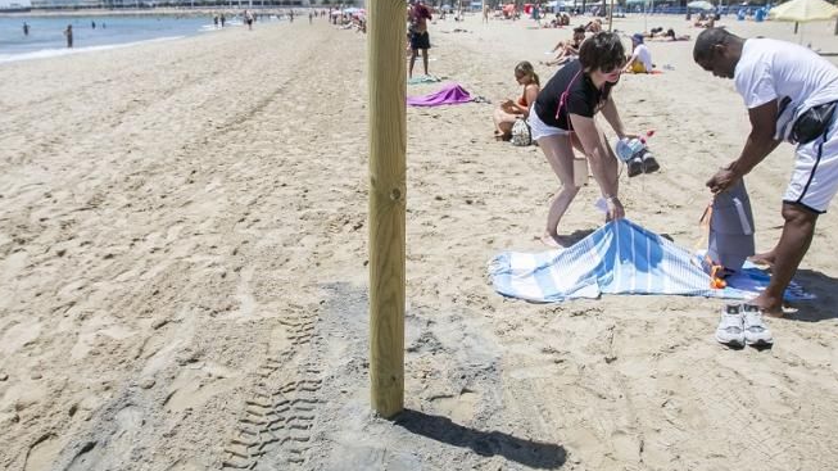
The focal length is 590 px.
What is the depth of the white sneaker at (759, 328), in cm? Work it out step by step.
Edges: (755, 304), (758, 347)
Real size parallel to the image plane ≈ 21.6 cm
Size in the image = sqrt((758 - 755)^2 + (347 - 304)^2) = 43 px
Distance = focal length * real size / size in the image = 590 * 21.6 / 43 = 296.4 cm
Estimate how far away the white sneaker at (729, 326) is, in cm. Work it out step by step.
Edges: (729, 304), (729, 347)
Real size parallel to the image plane ≈ 21.8 cm
Size in the image = 347 - 304 = 43 px
Distance = focal length * real size / size in the image = 590 * 21.8 / 43 = 299.1 cm
